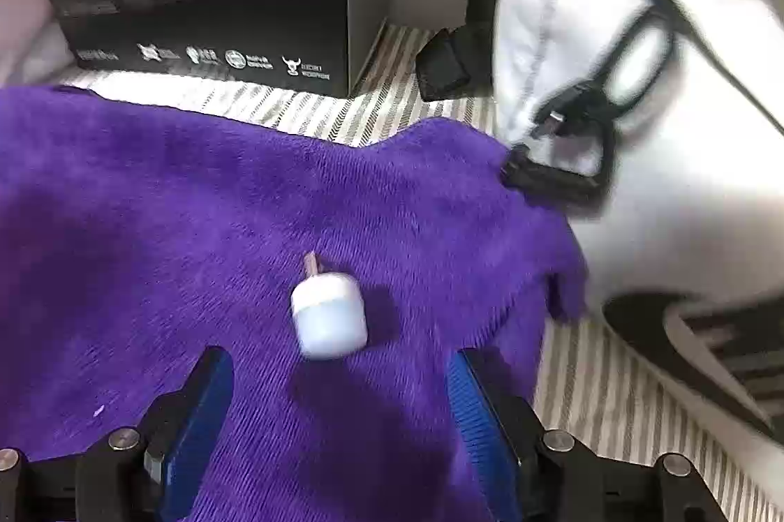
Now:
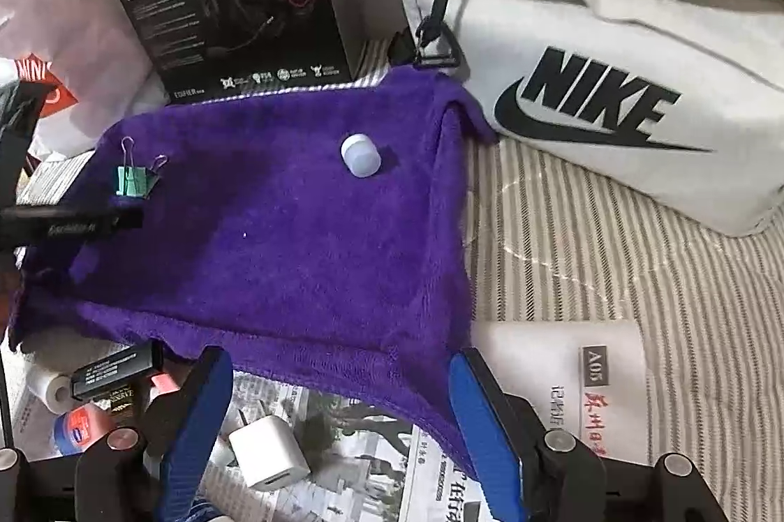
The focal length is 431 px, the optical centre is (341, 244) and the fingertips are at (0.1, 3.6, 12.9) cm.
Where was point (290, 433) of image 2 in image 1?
out of view
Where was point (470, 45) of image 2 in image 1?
[641, 176]
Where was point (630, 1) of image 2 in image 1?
out of view
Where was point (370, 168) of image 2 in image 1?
[340, 345]
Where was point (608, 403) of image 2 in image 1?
out of view
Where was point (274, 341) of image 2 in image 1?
out of view
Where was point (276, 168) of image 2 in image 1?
[173, 271]
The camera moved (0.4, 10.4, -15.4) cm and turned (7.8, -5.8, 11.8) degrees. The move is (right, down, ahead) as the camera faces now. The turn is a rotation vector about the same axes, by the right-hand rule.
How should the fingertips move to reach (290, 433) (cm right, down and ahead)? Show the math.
Same point in image 1: out of view, so can't triangulate
Estimated depth ≈ 18.9 cm
Right of the camera ≈ -2.4 cm
Down from the camera ≈ 9.0 cm
From the fingertips = (right, down, depth) - fingertips = (-2.4, 9.0, 18.9) - (0.1, 3.6, 12.9) = (-2.5, 5.4, 6.0) cm
Would closing now pinch that exact spot? no
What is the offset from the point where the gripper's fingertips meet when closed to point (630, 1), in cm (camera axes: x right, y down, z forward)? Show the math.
Same point in image 1: out of view, so can't triangulate
Estimated depth ≈ 16.8 cm
Right of the camera ≈ 15.9 cm
Down from the camera ≈ -13.4 cm
From the fingertips = (right, down, depth) - fingertips = (15.9, -13.4, 16.8) - (0.1, 3.6, 12.9) = (15.8, -17.0, 3.9) cm
Would closing now pinch that exact spot? no
